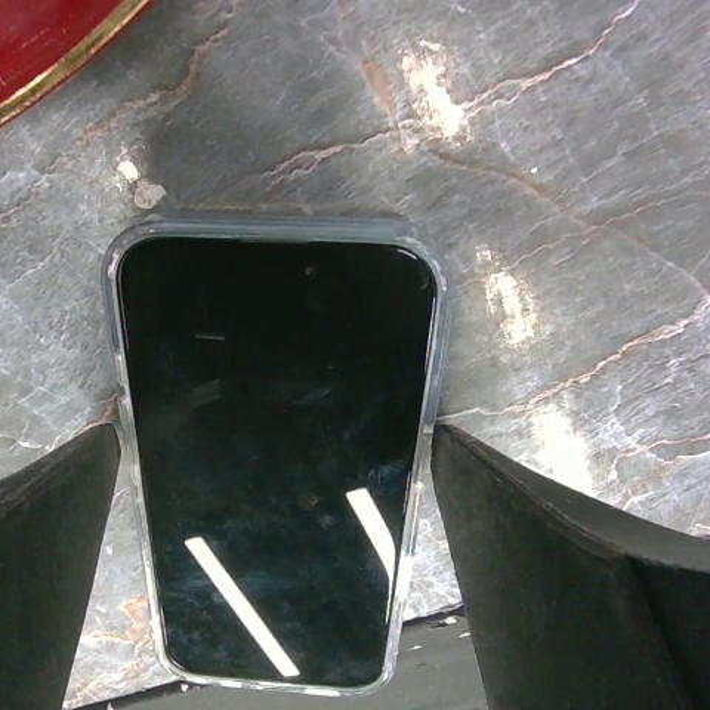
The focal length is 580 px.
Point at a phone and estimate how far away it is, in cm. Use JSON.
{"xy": [278, 343], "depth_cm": 13.0}
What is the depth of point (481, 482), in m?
0.11
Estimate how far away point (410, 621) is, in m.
0.18
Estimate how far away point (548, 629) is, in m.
0.09
